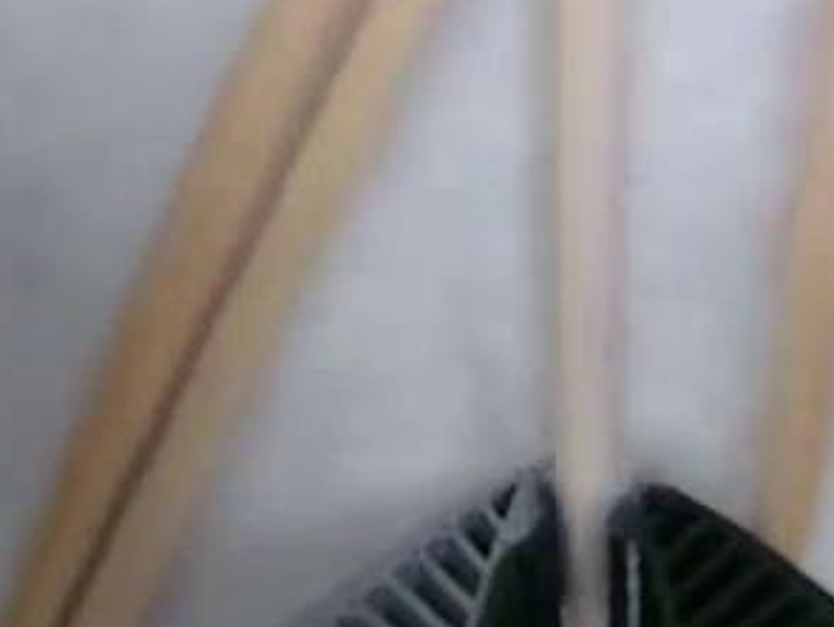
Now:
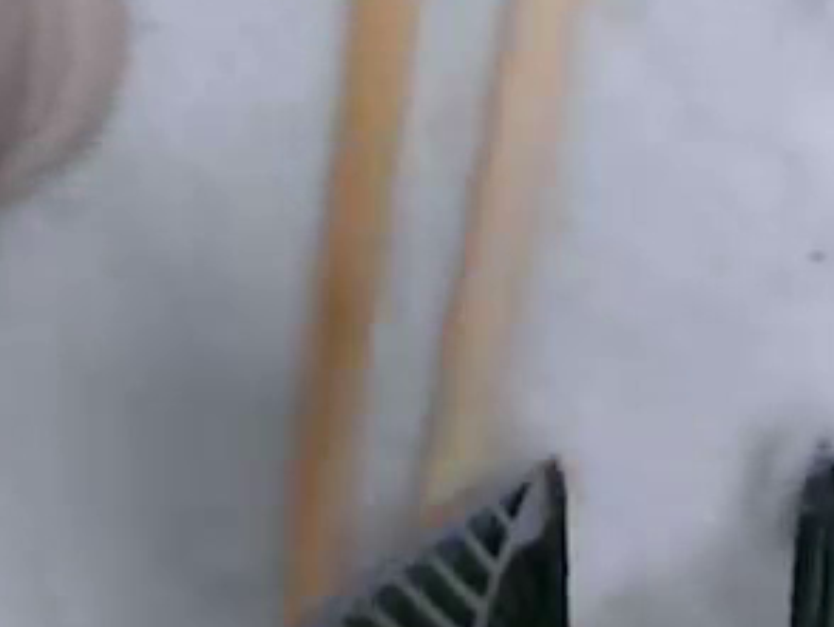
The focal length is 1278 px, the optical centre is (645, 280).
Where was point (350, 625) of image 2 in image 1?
on the gripper
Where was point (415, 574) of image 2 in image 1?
on the gripper
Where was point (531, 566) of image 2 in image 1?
on the gripper
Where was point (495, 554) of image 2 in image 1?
on the gripper
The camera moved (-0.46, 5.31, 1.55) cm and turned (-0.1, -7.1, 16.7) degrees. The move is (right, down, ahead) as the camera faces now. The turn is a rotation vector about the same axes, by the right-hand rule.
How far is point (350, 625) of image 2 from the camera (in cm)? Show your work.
Match in image 1: it moves with the camera, so can't triangulate
Depth by eye ≈ 10.3 cm
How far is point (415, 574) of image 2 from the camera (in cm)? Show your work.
Match in image 1: it moves with the camera, so can't triangulate
Depth by eye ≈ 11.0 cm
